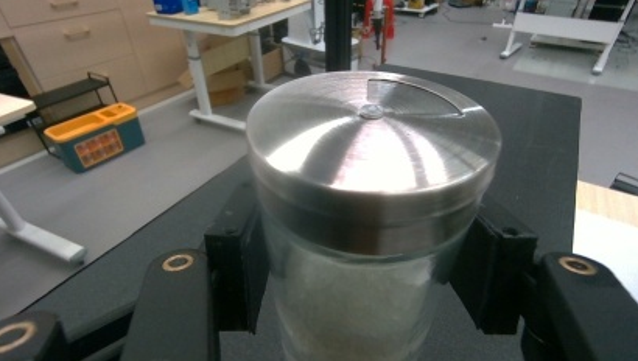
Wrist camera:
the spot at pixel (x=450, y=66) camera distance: 10 feet
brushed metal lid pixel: (x=372, y=150)
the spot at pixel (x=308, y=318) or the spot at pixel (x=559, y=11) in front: the spot at pixel (x=308, y=318)
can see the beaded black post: 0
